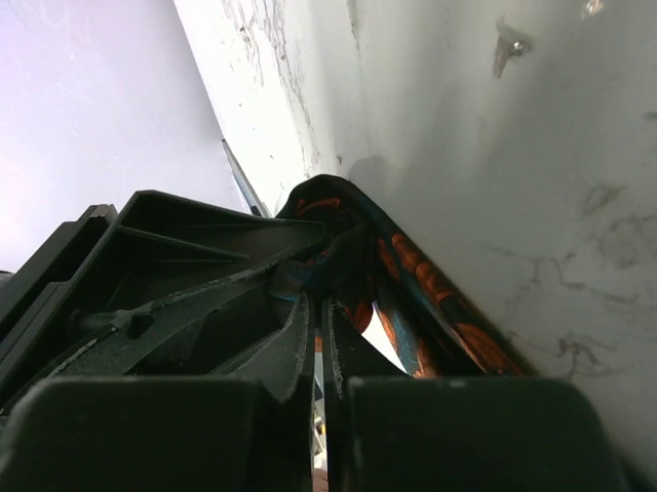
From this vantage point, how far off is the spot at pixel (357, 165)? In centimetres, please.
14.6
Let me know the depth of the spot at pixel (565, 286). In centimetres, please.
7.3
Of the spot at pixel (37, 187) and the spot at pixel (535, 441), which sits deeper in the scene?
spot at pixel (37, 187)
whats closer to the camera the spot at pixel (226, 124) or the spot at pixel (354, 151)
spot at pixel (354, 151)
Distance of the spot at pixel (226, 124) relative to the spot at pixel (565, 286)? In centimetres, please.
53.8
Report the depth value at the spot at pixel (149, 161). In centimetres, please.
74.3
